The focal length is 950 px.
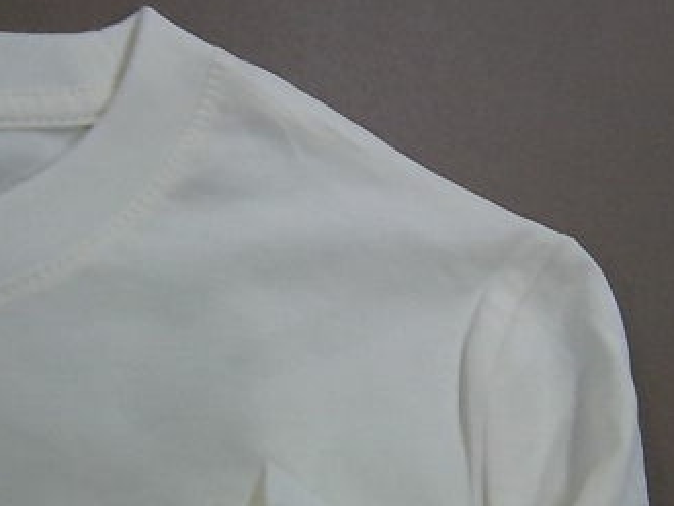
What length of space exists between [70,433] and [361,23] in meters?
0.152

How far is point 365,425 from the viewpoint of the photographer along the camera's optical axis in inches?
9.46

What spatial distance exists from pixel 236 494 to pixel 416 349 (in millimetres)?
62

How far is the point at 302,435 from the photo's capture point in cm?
23.4

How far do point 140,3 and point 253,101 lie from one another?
0.142 feet

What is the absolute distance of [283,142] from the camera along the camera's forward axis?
0.859ft

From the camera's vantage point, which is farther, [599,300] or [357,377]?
[599,300]

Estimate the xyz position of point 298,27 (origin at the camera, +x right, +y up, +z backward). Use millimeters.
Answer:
(-12, 68, -284)

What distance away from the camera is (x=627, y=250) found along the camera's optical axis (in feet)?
0.967

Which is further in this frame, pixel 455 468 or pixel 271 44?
pixel 271 44

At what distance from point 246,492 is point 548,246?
11.2cm

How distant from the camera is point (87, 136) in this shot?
0.244 metres

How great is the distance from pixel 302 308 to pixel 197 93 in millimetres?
65

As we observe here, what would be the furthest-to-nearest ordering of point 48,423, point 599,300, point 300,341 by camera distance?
point 599,300 → point 300,341 → point 48,423

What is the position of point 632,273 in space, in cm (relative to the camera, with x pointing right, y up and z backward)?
(9.2, -0.6, -29.2)

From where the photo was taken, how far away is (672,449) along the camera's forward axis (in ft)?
0.891

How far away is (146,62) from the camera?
0.838 ft

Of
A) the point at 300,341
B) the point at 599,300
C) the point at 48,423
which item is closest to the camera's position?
the point at 48,423

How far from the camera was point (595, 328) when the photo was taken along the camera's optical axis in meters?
0.264

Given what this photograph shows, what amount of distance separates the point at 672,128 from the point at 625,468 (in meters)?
0.127

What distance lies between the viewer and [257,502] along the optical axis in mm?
223

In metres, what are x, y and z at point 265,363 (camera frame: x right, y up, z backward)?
(-0.018, -0.028, -0.237)

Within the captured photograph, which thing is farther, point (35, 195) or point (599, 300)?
point (599, 300)
